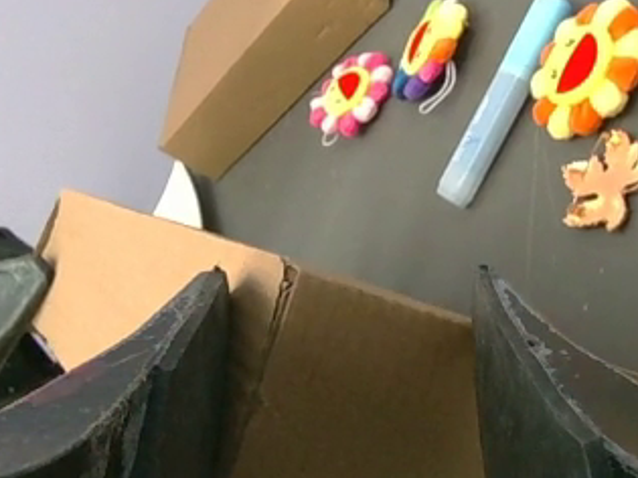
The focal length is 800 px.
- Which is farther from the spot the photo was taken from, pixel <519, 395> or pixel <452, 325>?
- pixel <452, 325>
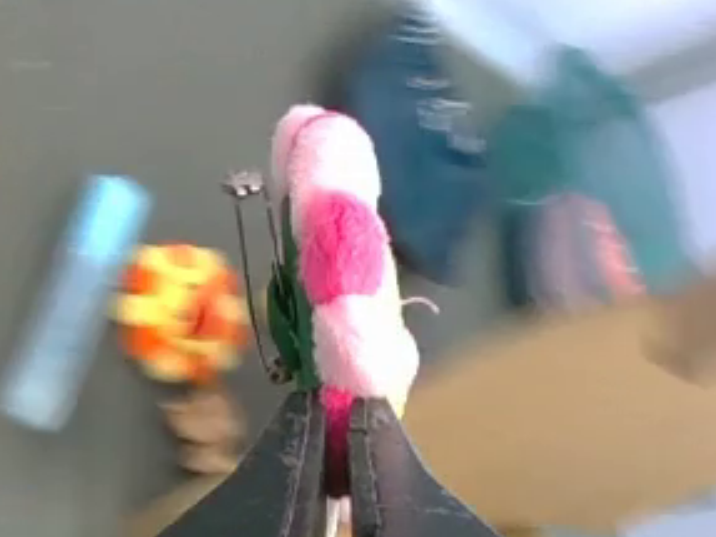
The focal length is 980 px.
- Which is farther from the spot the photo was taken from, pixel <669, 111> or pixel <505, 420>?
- pixel <669, 111>
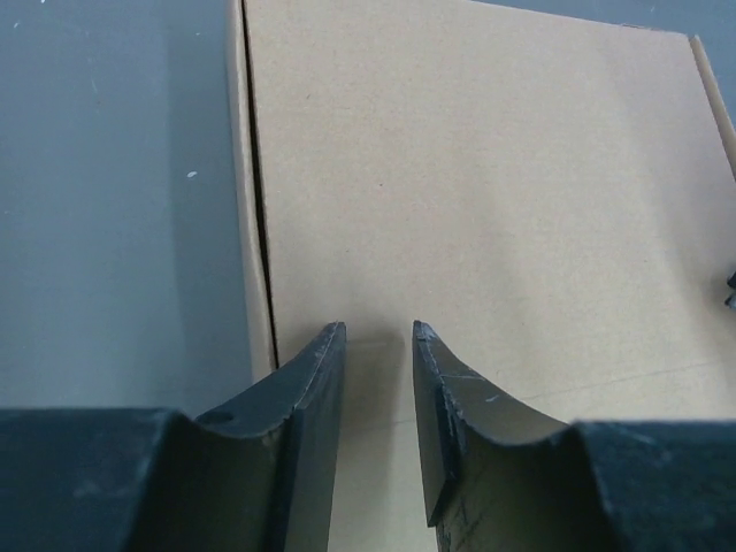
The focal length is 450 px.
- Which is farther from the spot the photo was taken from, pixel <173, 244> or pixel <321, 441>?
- pixel <173, 244>
